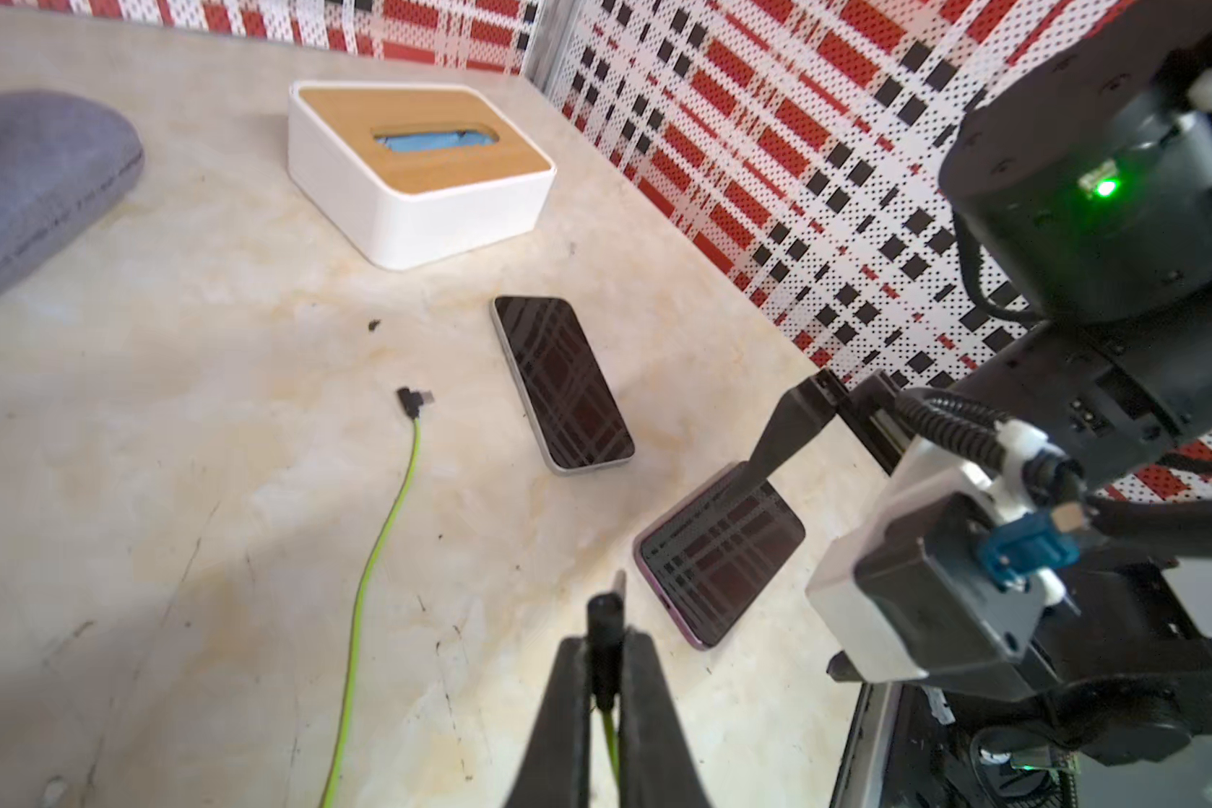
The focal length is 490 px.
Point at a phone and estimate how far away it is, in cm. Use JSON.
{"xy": [568, 398], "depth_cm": 35.2}
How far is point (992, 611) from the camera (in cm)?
11.6
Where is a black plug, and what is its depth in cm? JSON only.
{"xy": [414, 398], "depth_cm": 29.8}
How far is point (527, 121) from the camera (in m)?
0.618
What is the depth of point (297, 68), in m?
0.458
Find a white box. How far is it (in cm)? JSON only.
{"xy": [418, 224], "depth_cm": 33.9}
